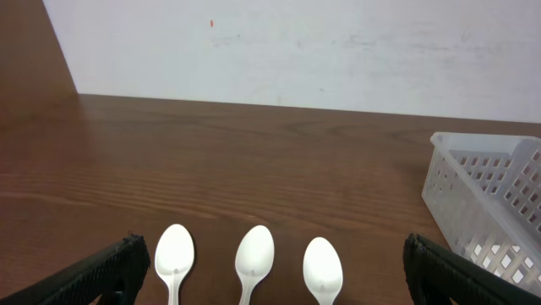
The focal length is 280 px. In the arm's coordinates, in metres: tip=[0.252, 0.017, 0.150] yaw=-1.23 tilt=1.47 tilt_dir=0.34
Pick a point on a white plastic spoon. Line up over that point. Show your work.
White plastic spoon: pixel (322, 267)
Where the gripper would land: below the image
Offset right in the image ≈ 0.053 m
Offset up in the image ≈ 0.103 m
Image right, in the arm's axes = (cos(yaw), sin(yaw)) = (cos(-1.23), sin(-1.23)) = (0.334, -0.942)
Image up, in the arm's axes = (-sin(yaw), cos(yaw)) = (0.942, 0.334)
Move = offset right · image right + offset up · image up = 0.053 · (0.334, -0.942) + 0.103 · (0.942, 0.334) = (0.115, -0.016) m
Target = tip + move = (0.252, 0.017) + (0.115, -0.016) = (0.367, 0.001) m
Distance to move = √(0.115² + (-0.016)²) = 0.116 m
Lined up to begin with (within 0.02 m)? 0.116 ≥ 0.02, so no
